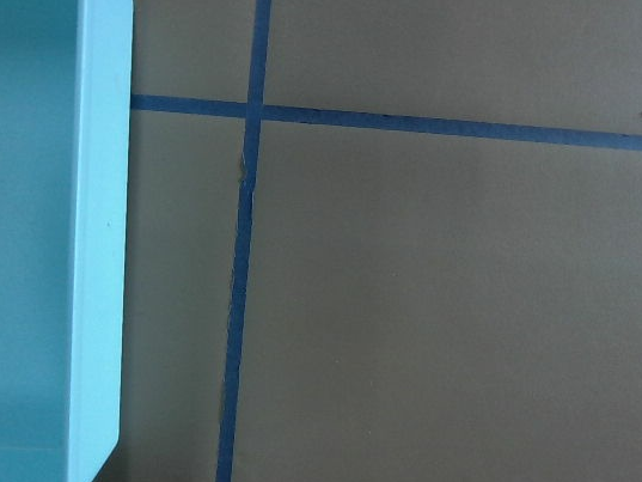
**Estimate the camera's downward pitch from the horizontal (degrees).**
87

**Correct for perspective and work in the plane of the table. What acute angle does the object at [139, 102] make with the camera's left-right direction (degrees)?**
4

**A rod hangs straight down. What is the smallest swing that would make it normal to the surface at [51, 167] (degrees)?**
1

